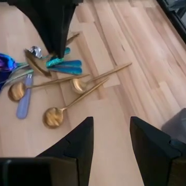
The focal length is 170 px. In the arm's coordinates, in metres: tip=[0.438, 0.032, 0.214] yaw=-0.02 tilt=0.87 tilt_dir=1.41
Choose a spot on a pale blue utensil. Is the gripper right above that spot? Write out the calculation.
Pale blue utensil: at (23, 103)
Spot straight below the gripper: (85, 162)
Gap right in the image ≈ -0.125 m
Gap up in the image ≈ 0.104 m
Image right, in the arm's axes = (cos(yaw), sin(yaw)) = (cos(-0.02), sin(-0.02)) = (1.000, -0.020)
Image up, in the arm's axes = (-sin(yaw), cos(yaw)) = (0.020, 1.000)
Move = gap right · image right + gap up · image up = -0.125 · (1.000, -0.020) + 0.104 · (0.020, 1.000) = (-0.123, 0.106) m
Target = tip + move = (0.438, 0.032) + (-0.123, 0.106) = (0.315, 0.138) m
Distance to move = √((-0.123)² + 0.106²) = 0.162 m
Lined up (within 0.02 m)? 0.162 ≥ 0.02, so no
